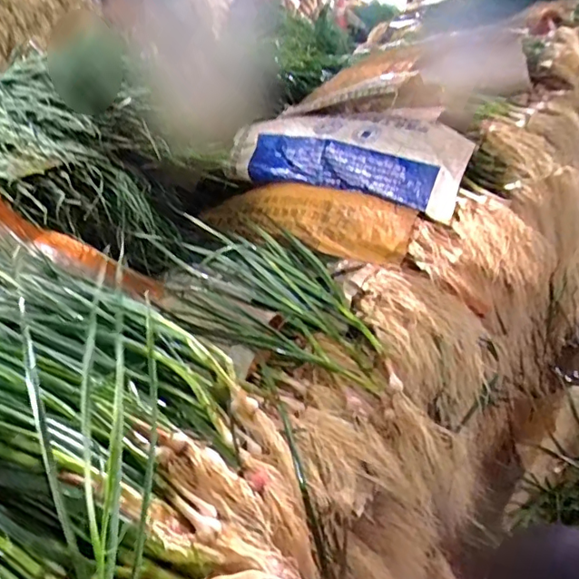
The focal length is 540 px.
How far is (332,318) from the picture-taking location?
825 mm

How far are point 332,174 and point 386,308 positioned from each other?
0.369 meters

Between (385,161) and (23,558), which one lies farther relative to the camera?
(385,161)

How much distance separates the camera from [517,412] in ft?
3.482

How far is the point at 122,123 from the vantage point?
116.0 cm

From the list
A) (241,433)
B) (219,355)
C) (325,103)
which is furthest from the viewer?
(325,103)

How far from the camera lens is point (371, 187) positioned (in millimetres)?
1041

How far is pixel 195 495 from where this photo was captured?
46.9cm

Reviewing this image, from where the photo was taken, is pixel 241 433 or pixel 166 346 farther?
pixel 166 346

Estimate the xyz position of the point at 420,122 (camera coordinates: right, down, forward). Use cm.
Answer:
(26.2, -33.3, 107.1)

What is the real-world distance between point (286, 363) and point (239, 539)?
1.043 ft

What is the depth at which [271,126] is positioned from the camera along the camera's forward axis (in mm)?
1199

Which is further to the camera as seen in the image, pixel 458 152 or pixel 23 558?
pixel 458 152

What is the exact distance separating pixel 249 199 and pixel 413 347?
567mm

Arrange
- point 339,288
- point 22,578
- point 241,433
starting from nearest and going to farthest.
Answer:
point 22,578, point 241,433, point 339,288

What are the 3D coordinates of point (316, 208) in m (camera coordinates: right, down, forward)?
(0.053, -0.160, 1.057)

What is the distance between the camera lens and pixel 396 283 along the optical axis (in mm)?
878

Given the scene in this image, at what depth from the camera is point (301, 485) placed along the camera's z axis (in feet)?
1.740

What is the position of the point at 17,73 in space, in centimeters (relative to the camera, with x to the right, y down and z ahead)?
(-57.0, -45.2, 112.3)

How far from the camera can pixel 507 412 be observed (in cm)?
106.2

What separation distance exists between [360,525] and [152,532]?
293mm

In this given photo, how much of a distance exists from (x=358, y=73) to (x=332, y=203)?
1.436ft

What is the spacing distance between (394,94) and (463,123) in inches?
8.94
